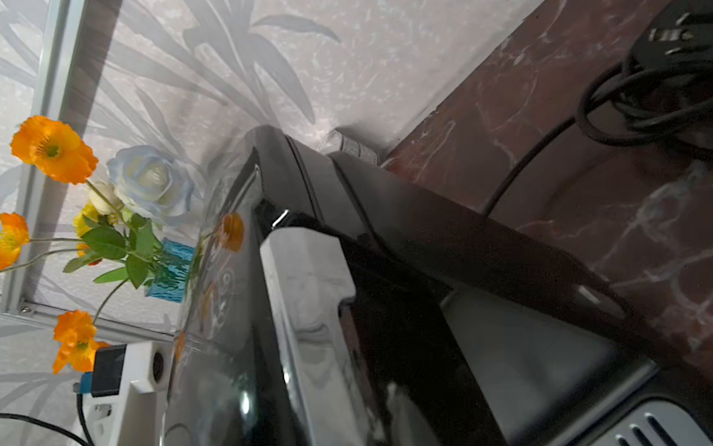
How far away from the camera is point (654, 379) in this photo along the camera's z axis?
0.775 feet

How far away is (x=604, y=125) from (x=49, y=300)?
3.344ft

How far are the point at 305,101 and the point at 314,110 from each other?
18 millimetres

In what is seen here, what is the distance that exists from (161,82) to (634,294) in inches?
19.57

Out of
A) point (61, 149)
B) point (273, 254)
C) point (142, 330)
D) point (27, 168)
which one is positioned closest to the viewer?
point (273, 254)

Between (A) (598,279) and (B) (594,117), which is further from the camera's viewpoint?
(B) (594,117)

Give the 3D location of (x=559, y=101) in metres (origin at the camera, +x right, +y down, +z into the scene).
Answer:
(0.165, -0.095, 0.351)

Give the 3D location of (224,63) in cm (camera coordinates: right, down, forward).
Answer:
(-15.9, -17.8, 46.3)

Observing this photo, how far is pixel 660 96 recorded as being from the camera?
0.275 m

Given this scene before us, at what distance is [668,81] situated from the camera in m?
0.265

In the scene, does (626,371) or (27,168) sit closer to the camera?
(626,371)

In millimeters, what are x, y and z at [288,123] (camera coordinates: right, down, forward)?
(-94, -126, 538)

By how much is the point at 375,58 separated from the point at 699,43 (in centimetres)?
30.0

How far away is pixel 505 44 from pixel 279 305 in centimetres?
40.4

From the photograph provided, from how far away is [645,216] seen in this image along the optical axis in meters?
0.278

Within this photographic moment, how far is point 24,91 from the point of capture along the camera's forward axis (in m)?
0.462

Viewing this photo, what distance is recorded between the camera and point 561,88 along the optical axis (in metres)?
0.352

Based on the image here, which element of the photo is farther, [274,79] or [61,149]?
[274,79]

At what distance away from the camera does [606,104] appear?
0.316 metres

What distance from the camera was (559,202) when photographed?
0.326 metres

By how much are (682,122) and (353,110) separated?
34.8 cm

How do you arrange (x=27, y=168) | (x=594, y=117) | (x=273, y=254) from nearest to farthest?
(x=273, y=254), (x=594, y=117), (x=27, y=168)

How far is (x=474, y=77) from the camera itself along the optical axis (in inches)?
17.35
